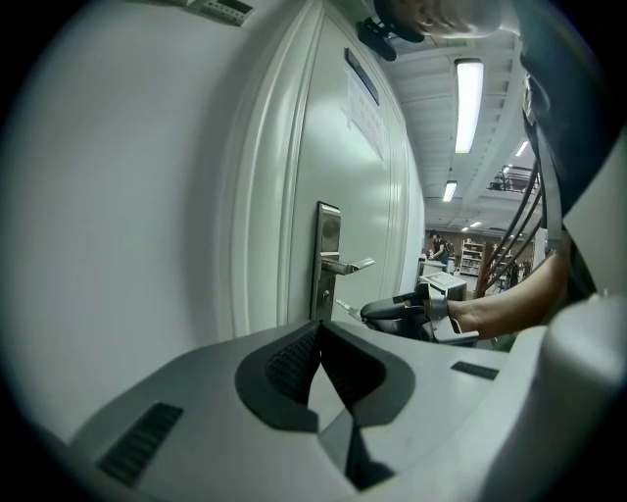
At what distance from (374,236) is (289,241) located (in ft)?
1.333

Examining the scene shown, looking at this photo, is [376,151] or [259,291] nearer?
[259,291]

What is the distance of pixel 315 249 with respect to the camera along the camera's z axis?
0.291 metres

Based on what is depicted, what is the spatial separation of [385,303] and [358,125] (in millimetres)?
504

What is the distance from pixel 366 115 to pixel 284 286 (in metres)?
0.632

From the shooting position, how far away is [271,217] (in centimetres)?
19.8

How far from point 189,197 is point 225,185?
0.134 feet

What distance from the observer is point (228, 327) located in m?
0.156

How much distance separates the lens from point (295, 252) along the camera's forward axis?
25.5cm

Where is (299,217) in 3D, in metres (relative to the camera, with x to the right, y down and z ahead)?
(-0.029, -0.056, 0.252)

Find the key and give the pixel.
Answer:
(345,309)

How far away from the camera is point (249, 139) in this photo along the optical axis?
139 millimetres

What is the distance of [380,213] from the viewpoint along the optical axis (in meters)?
0.570

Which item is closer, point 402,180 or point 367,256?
point 367,256

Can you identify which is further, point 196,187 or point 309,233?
point 309,233

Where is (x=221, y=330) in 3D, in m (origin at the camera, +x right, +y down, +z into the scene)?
(-0.119, 0.103, 0.155)

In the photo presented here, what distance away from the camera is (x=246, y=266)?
164mm

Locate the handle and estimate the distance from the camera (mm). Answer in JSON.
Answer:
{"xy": [349, 268], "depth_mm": 283}

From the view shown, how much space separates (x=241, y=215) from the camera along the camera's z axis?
0.151m
